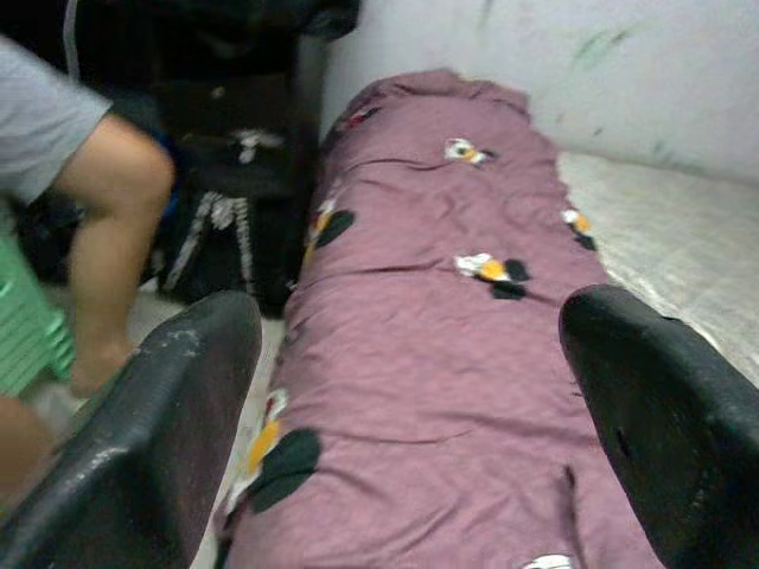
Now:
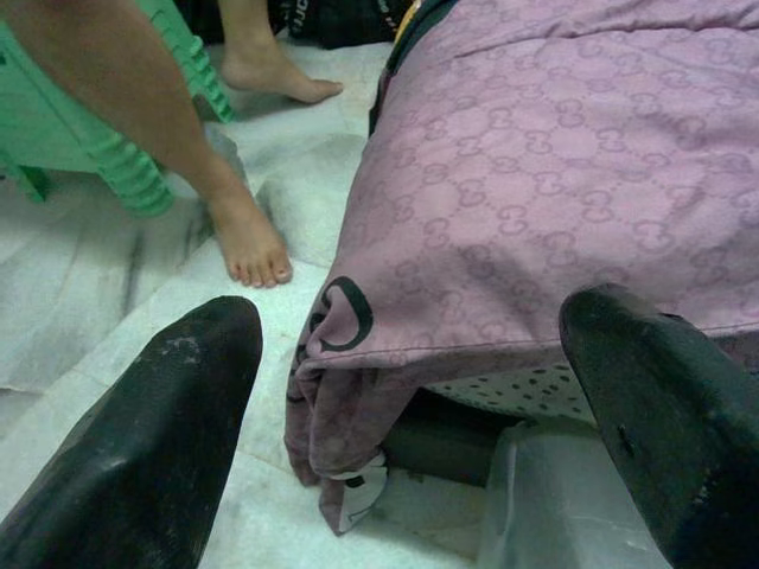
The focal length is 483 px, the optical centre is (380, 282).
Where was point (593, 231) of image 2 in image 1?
out of view
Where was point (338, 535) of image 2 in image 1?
out of view
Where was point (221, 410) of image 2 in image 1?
on the gripper
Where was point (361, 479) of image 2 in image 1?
out of view
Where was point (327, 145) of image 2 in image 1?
hidden
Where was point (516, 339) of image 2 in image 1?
out of view
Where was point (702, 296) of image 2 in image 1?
out of view
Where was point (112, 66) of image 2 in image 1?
out of view
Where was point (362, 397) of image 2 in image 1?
out of view
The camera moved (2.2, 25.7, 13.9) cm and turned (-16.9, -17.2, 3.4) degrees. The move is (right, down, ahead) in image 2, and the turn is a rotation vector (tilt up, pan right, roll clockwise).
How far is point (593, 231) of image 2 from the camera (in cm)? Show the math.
Match in image 1: out of view, so can't triangulate
Depth ≈ 19.7 cm
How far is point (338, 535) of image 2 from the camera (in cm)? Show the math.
Match in image 1: out of view, so can't triangulate
Depth ≈ 55.3 cm
